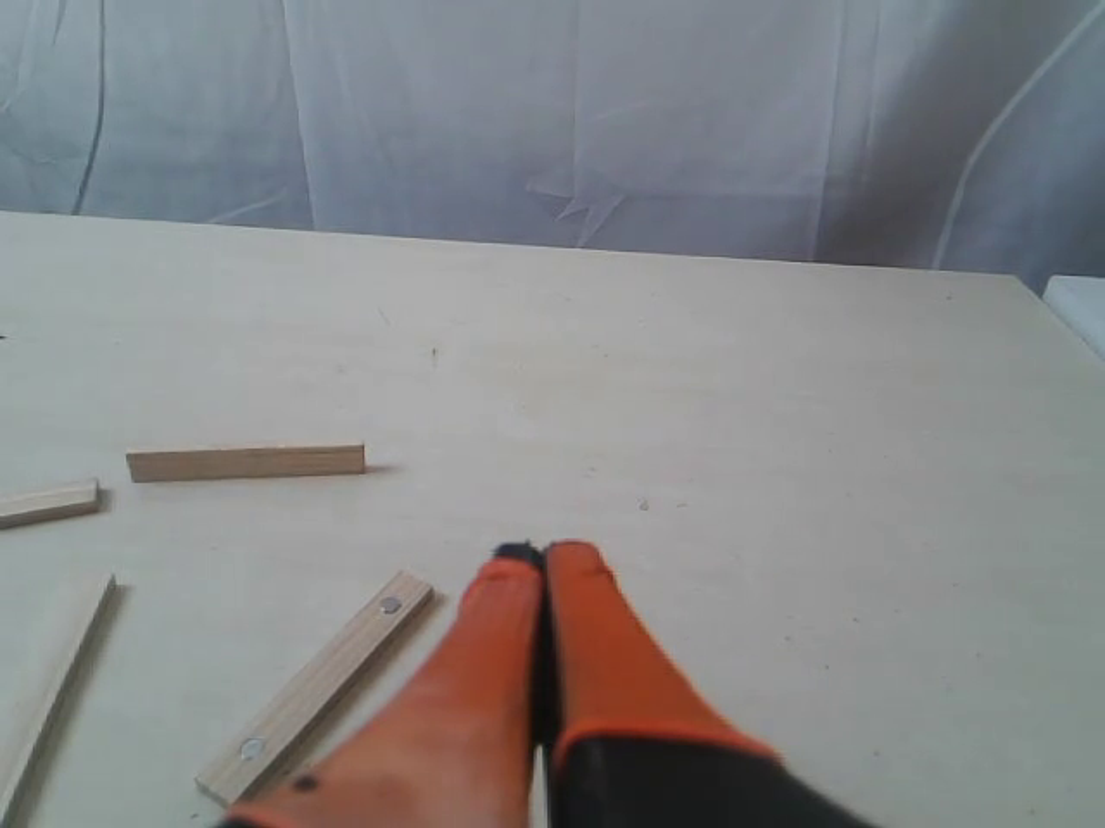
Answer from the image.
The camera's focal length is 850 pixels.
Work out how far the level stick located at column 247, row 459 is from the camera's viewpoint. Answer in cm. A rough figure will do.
Maybe 42 centimeters.
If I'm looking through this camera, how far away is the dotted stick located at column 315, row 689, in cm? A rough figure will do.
Roughly 32 centimeters from the viewpoint.
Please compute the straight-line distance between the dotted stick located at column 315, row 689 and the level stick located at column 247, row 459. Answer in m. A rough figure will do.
Around 0.14 meters.
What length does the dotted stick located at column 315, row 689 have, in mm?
About 110 millimeters.
